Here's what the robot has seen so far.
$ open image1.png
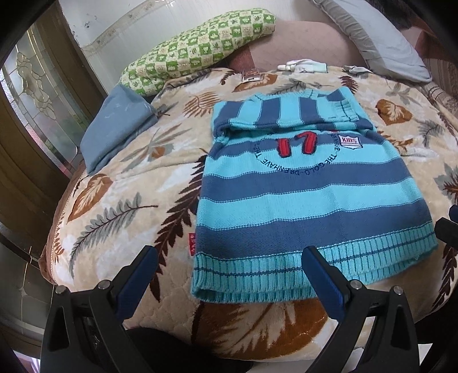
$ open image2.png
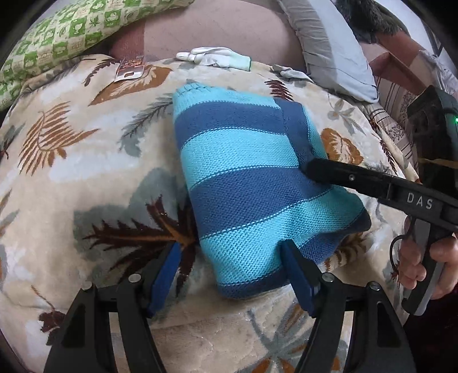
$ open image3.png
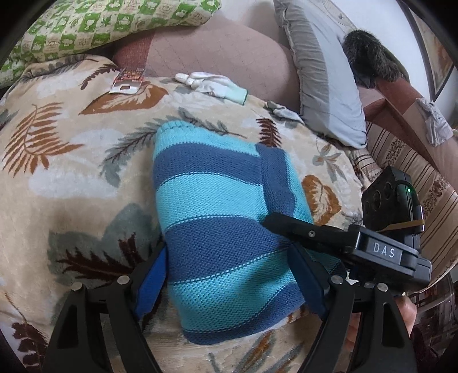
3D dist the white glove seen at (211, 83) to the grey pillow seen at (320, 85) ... 28.3 centimetres
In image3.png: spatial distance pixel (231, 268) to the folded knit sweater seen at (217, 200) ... 5.1 centimetres
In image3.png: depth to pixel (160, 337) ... 9.9 centimetres
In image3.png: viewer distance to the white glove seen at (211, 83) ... 34.7 centimetres
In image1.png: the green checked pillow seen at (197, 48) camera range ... 40.9 centimetres
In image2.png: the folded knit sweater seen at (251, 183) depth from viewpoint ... 11.6 centimetres
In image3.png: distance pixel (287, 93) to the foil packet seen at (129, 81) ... 42.7 centimetres
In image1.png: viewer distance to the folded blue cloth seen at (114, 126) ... 38.7 centimetres
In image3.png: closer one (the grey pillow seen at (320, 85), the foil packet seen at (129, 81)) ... the foil packet
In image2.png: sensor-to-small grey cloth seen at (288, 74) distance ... 34.8 centimetres
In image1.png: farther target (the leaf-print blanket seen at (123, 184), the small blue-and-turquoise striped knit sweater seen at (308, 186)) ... the leaf-print blanket
